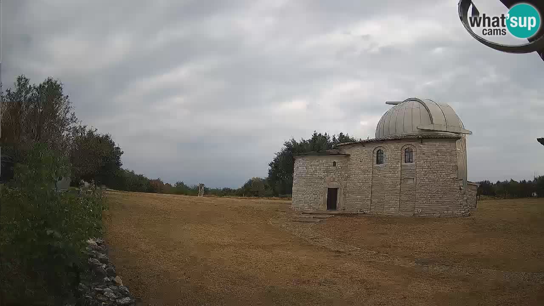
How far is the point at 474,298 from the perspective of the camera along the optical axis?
8.88 meters

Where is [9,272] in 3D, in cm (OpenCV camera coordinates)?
(-374, 171, 532)

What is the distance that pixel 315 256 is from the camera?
43.4 feet

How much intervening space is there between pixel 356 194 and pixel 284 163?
800 inches

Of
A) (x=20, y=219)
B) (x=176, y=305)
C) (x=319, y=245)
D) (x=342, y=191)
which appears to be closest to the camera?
(x=20, y=219)

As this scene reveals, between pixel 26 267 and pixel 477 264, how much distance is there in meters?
12.4

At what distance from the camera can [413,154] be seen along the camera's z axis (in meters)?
21.0

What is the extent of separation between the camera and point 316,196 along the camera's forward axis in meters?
23.2

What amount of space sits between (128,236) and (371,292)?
29.1ft

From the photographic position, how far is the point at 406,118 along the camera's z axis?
895 inches

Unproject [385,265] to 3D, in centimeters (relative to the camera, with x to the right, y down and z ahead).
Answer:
(372, 369, 1221)

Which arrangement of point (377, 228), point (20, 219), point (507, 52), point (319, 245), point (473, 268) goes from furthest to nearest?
1. point (377, 228)
2. point (319, 245)
3. point (473, 268)
4. point (20, 219)
5. point (507, 52)

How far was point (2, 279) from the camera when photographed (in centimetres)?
513

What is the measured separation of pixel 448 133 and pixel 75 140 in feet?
73.9

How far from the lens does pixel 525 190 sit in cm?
3347

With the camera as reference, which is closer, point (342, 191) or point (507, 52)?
point (507, 52)

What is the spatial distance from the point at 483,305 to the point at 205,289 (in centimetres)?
647

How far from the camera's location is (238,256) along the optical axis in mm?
12625

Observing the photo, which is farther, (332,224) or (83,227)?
(332,224)

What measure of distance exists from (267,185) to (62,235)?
126 ft

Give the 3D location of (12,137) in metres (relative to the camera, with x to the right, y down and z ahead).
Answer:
(-10.09, -0.59, 14.46)

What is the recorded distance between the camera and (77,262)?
5.93 meters
